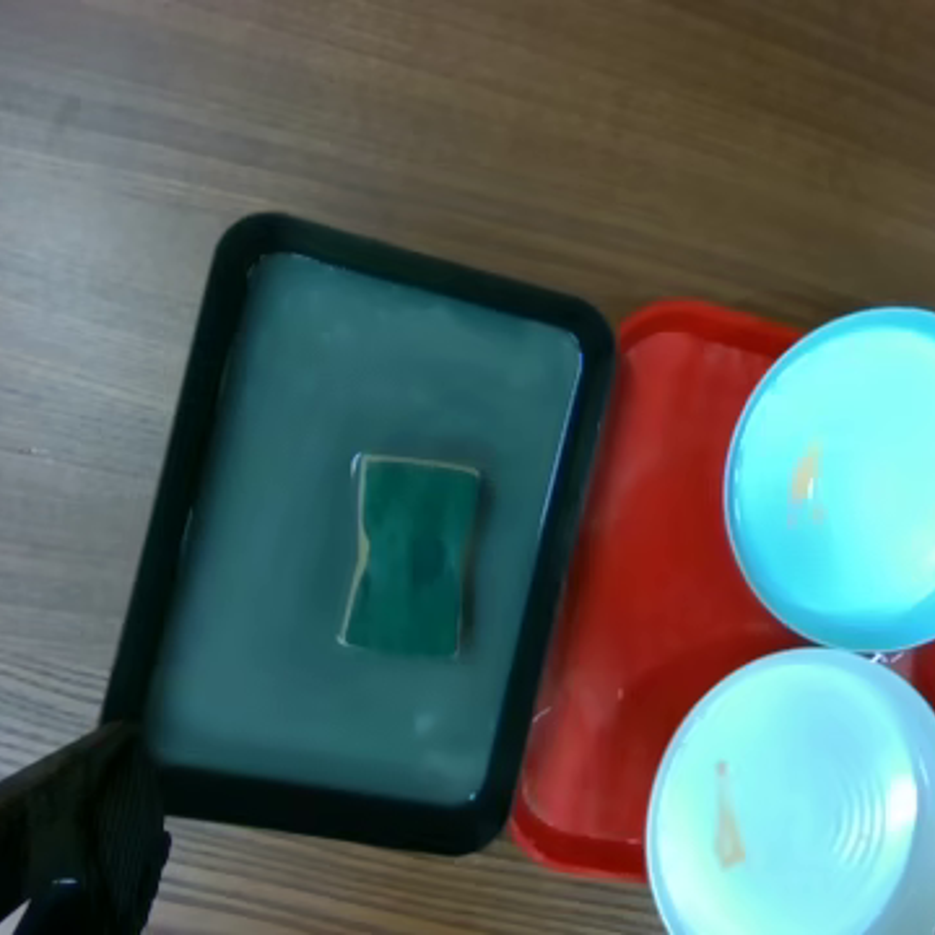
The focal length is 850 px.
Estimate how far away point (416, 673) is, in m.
0.421
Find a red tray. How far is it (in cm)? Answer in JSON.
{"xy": [668, 624], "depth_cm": 44.9}
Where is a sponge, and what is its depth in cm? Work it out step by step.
Pixel: (419, 494)
Edges: (402, 652), (419, 461)
Apparent span = sqrt((419 - 402)**2 + (652 - 461)**2) = 192 px
Physical span ~ 8.9 cm
Distance = focal length * physical span / apparent span = 850 * 8.9 / 192 = 39.4 cm
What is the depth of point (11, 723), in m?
0.384
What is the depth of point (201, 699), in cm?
40.0
